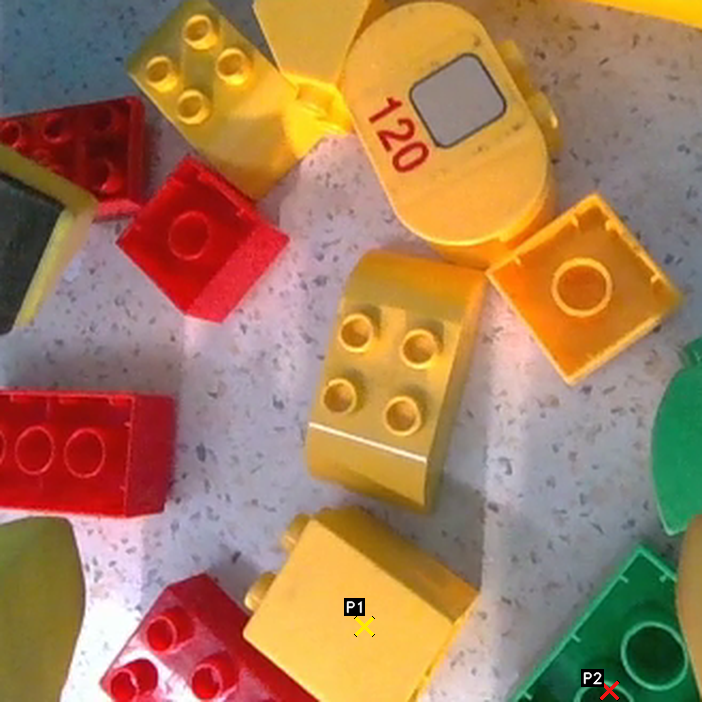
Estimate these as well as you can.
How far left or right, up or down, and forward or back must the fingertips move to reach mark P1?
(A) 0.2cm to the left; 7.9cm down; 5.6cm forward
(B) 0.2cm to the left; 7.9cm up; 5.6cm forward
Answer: A
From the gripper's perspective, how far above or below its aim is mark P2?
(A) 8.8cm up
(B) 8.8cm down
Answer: B
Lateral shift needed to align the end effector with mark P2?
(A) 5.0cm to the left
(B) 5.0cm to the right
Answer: B
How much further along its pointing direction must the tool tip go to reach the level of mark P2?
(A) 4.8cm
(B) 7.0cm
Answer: A
